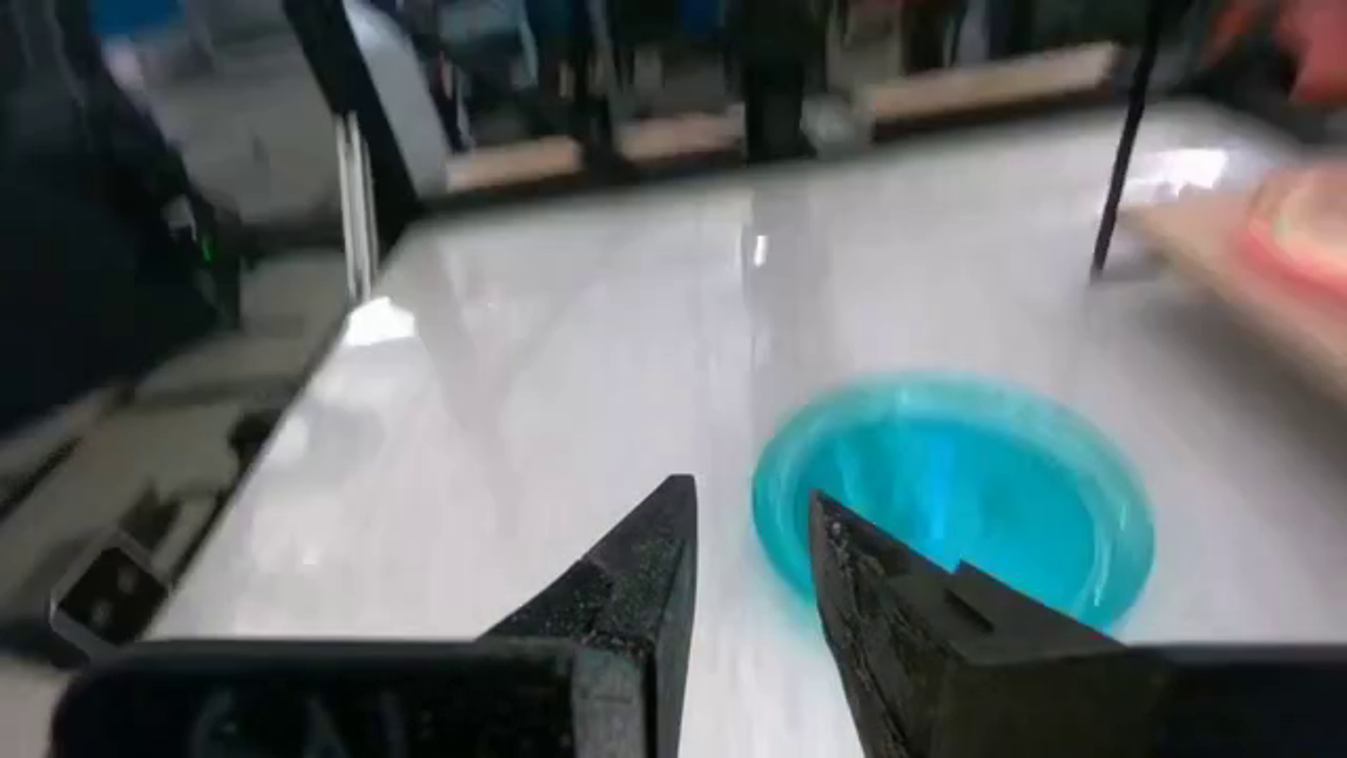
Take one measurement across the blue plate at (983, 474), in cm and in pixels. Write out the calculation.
Real span ≈ 16.0 cm
Edge pixels: (759, 471), (1150, 516)
Apparent span = √((1150 - 759)² + (516 - 471)²) = 394 px
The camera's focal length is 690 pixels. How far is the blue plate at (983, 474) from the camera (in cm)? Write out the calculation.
Depth = focal length · real span / apparent span = 690 · 16.0 / 394 = 28.0 cm
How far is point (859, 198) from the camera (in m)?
0.544
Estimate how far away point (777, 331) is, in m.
0.416
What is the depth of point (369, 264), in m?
0.550
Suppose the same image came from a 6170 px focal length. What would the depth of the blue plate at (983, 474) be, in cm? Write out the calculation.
Depth = focal length · real span / apparent span = 6170 · 16.0 / 394 = 250.6 cm
